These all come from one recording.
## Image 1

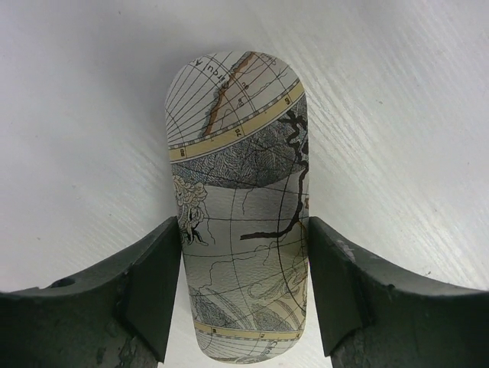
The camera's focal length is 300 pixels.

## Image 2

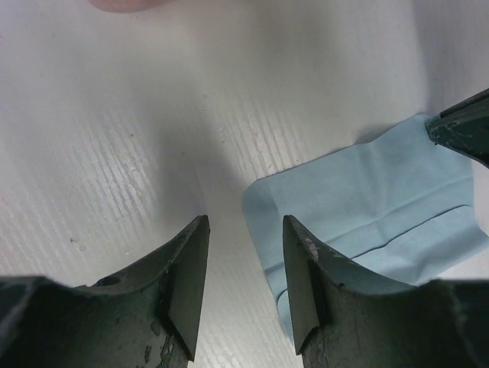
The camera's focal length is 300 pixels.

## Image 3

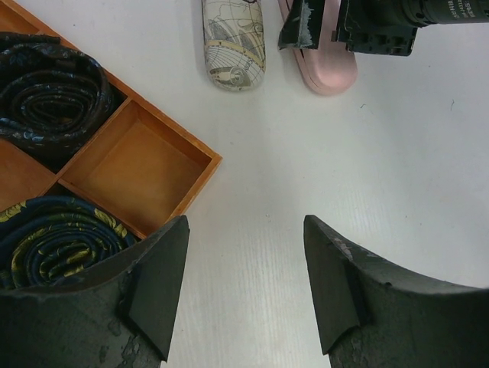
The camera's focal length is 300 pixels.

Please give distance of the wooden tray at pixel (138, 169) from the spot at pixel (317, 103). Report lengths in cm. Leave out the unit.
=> 20
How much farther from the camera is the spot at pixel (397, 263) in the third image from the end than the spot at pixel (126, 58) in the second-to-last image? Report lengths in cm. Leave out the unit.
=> 5
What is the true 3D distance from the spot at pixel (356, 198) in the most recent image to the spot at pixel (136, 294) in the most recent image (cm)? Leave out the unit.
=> 29
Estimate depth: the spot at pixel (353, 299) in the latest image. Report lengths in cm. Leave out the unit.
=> 8
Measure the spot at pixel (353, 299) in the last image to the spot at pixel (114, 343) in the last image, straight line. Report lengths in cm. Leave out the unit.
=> 6
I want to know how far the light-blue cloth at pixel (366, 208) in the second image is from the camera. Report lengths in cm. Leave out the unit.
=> 17
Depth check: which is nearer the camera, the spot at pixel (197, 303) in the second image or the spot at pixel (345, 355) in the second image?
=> spot at pixel (345, 355) in the second image
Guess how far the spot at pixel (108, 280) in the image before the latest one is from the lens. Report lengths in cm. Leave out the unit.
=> 7
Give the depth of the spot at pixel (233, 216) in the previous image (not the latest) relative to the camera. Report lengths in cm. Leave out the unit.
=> 15
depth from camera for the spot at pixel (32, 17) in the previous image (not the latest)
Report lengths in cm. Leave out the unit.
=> 12
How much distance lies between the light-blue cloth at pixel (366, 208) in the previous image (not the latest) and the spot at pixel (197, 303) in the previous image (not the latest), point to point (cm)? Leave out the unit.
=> 11
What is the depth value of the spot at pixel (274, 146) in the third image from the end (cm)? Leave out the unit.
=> 12
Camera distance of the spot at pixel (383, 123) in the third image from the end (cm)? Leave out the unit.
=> 15
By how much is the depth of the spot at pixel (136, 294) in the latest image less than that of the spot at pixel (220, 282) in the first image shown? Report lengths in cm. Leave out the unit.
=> 5
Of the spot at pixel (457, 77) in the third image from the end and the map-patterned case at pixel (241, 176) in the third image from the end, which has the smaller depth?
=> map-patterned case at pixel (241, 176) in the third image from the end
